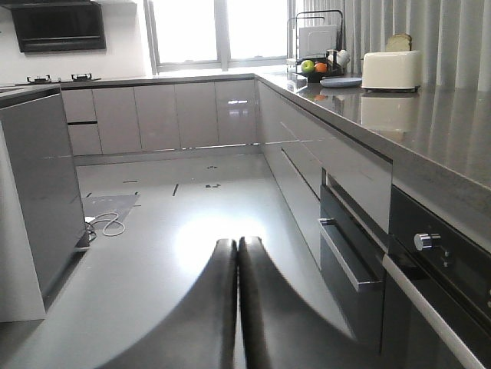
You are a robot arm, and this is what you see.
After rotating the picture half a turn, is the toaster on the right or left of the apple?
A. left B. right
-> A
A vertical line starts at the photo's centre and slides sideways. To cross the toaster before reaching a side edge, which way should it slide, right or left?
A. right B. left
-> A
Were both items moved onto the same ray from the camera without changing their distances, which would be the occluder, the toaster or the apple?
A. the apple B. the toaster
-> B
